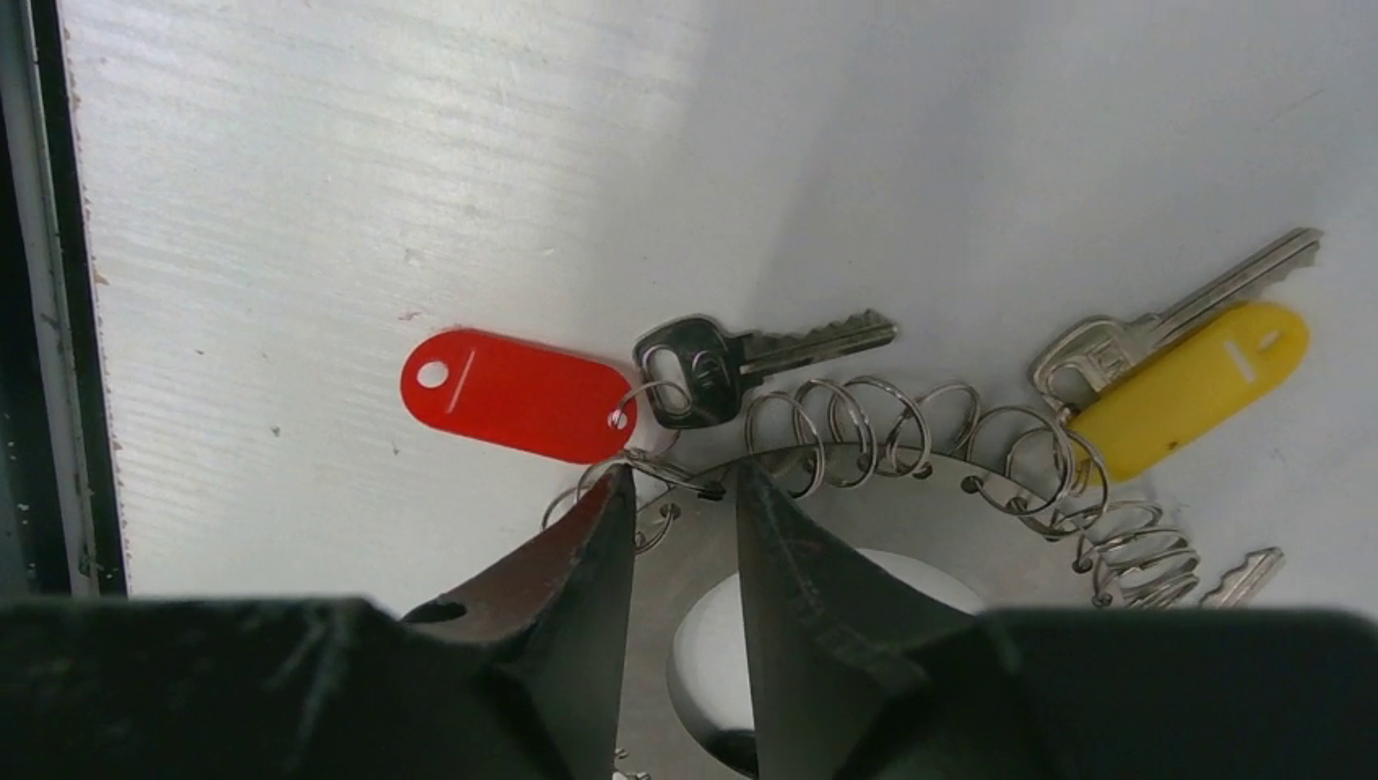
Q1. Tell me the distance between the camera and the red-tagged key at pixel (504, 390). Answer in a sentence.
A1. From the look of it, the red-tagged key at pixel (504, 390) is 6.0 inches from the camera.

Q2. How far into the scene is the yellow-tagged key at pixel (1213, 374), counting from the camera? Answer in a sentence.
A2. The yellow-tagged key at pixel (1213, 374) has a depth from the camera of 5.3 inches.

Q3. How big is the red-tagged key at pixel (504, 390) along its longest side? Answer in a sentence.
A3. Tip to tip, the red-tagged key at pixel (504, 390) measures about 2.0 inches.

